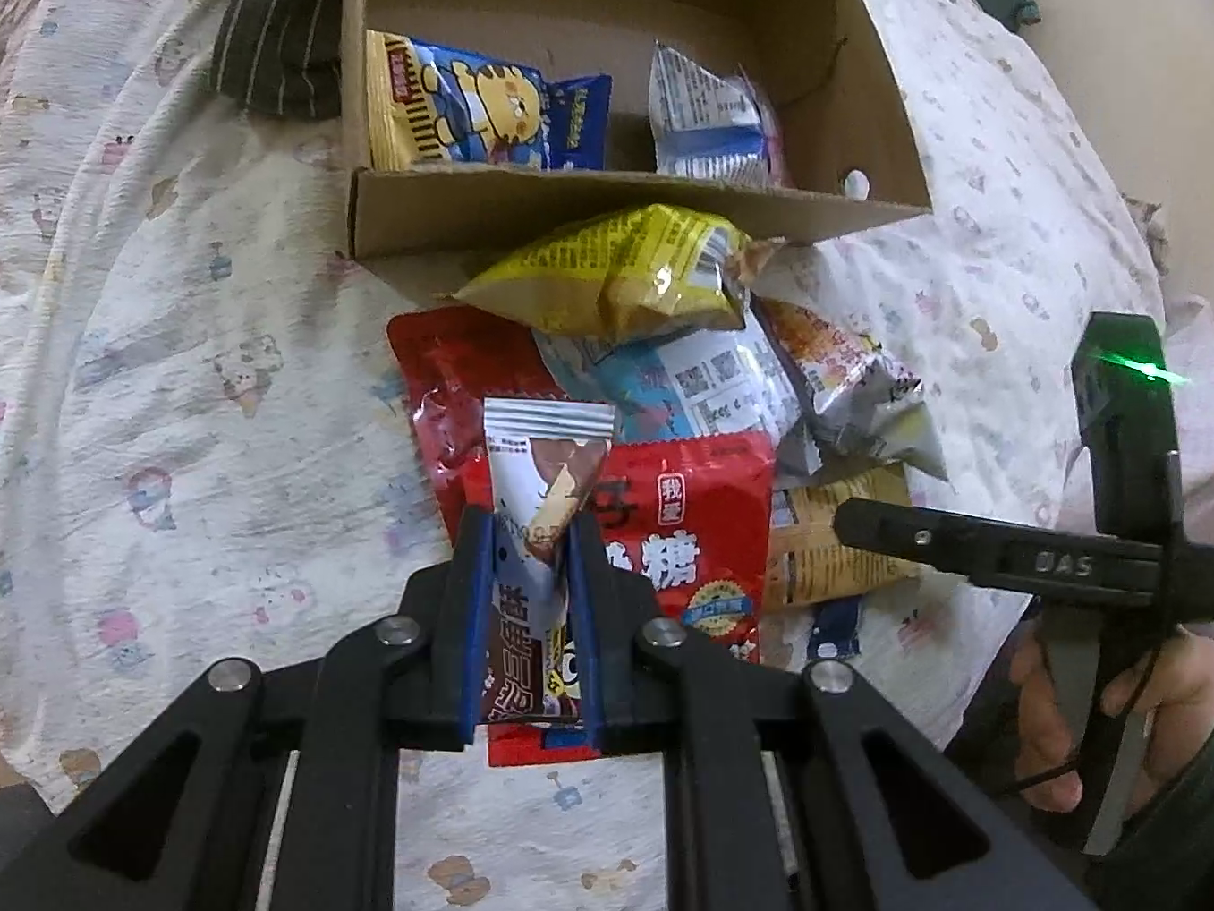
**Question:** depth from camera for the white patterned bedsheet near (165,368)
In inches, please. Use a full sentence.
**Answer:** From where the picture was taken, the white patterned bedsheet near (165,368) is about 7.2 inches away.

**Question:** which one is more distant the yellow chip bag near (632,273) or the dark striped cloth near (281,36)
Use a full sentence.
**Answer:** In terms of distance to the camera, between the yellow chip bag near (632,273) and the dark striped cloth near (281,36) the larger belongs to the dark striped cloth.

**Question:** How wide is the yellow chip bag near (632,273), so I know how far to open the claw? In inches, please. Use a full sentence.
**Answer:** To fit around the yellow chip bag near (632,273), the fingers should spread 1.6 inches.

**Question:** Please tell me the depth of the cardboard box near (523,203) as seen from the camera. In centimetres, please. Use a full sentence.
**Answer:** From where the picture was taken, the cardboard box near (523,203) is about 17.6 centimetres away.

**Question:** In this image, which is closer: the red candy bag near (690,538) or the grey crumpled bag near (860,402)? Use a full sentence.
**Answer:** In this photo, of the red candy bag near (690,538) and the grey crumpled bag near (860,402), the one closer to the camera is the red candy bag.

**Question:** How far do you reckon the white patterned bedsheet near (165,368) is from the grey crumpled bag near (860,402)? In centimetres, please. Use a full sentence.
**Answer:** The white patterned bedsheet near (165,368) and the grey crumpled bag near (860,402) sit about 28.9 centimetres from each other.

